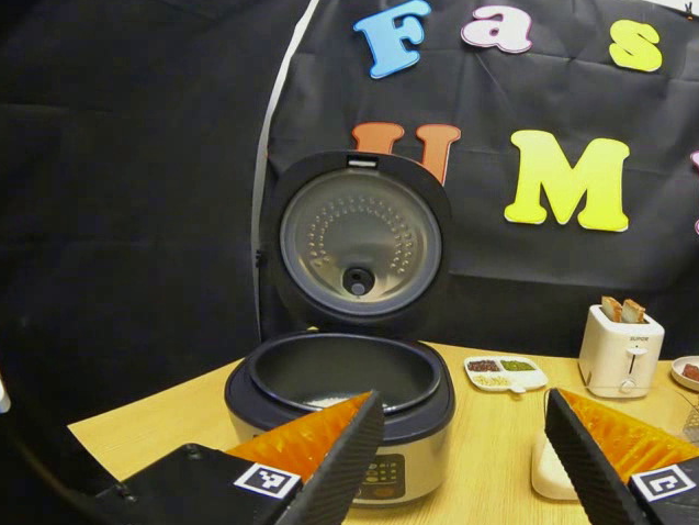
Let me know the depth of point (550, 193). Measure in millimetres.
739 millimeters.

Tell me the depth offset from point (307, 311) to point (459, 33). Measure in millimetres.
About 347 millimeters further away.

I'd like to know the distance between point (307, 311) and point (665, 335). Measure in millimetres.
approx 859 millimeters

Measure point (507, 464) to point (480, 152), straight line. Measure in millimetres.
Best guess: 785 millimeters.

